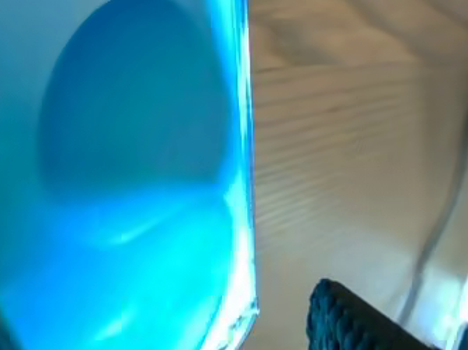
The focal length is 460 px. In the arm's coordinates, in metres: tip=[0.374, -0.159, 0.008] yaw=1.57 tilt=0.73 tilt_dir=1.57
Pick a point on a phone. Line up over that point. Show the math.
Phone: pixel (126, 145)
Going straight down, the gripper lands at: (143, 286)
Offset right in the picture ≈ -0.001 m
Offset up in the picture ≈ 0.033 m
Picture right, in the arm's axes = (cos(yaw), sin(yaw)) = (cos(1.57), sin(1.57)) = (0.001, 1.000)
Picture up, in the arm's axes = (-sin(yaw), cos(yaw)) = (-1.000, 0.001)
Move = offset right · picture right + offset up · picture up = -0.001 · (0.001, 1.000) + 0.033 · (-1.000, 0.001) = (-0.033, -0.001) m
Goal = tip + move = (0.374, -0.159) + (-0.033, -0.001) = (0.341, -0.160) m
Distance to move = √((-0.033)² + (-0.001)²) = 0.033 m
Lined up to begin with (within 0.02 m)? 0.033 ≥ 0.02, so no
